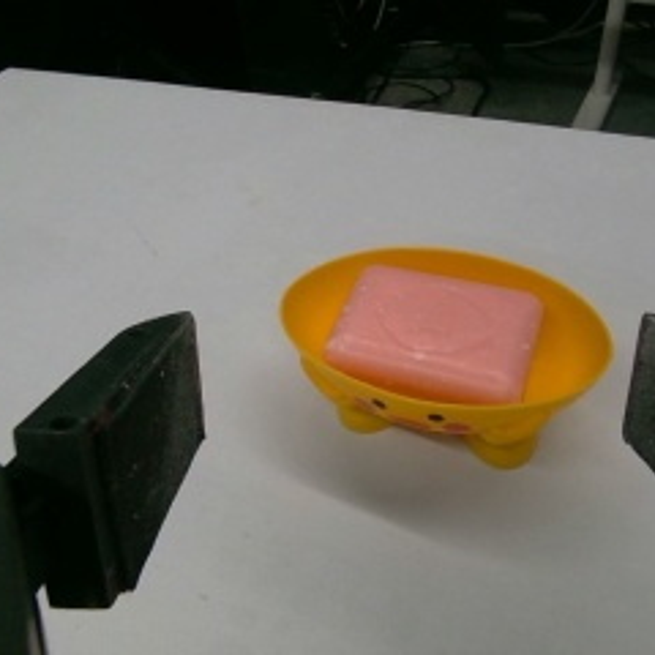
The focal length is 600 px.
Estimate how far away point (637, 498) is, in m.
0.228
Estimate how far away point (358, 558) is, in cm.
22.8
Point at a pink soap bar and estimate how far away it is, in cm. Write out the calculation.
Location: (435, 334)
Opposite edges: (338, 320), (529, 355)
Span in pixels = √((529 − 338)² + (355 − 320)²) = 194 px
Real span ≈ 7.3 cm
Distance = focal length × real span / span in pixels = 600 × 7.3 / 194 = 22.6 cm
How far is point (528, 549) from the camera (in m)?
0.221
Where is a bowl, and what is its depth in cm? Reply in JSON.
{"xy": [495, 429], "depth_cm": 21.0}
